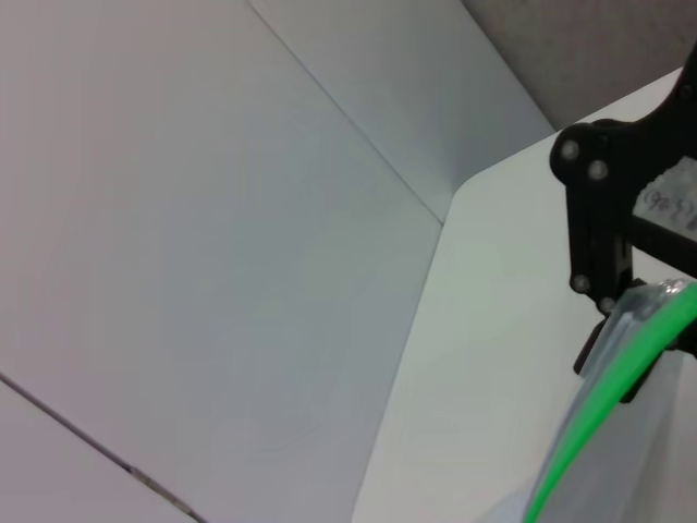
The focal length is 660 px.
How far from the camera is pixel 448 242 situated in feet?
2.18

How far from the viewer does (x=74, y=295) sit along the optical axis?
0.39 metres

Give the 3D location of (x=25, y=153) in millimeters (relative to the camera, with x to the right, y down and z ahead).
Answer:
(-189, -67, 401)

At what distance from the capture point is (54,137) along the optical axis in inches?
16.45

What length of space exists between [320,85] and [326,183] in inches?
4.24

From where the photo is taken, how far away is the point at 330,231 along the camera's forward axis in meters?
0.57

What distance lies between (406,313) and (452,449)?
0.565 ft

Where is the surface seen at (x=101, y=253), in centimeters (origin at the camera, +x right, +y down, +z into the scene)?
(-14.8, -0.7, 41.3)

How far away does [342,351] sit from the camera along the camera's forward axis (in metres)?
0.53

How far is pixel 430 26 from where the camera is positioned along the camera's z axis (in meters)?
0.84

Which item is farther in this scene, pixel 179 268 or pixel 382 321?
pixel 382 321

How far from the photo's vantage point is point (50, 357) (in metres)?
0.37

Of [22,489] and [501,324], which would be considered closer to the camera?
[22,489]

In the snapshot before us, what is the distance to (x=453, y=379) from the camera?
0.51m

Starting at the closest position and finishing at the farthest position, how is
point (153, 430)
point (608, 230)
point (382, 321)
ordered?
1. point (608, 230)
2. point (153, 430)
3. point (382, 321)

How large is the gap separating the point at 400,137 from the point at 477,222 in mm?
128

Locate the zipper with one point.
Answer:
(610, 387)

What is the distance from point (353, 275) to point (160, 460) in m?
0.24
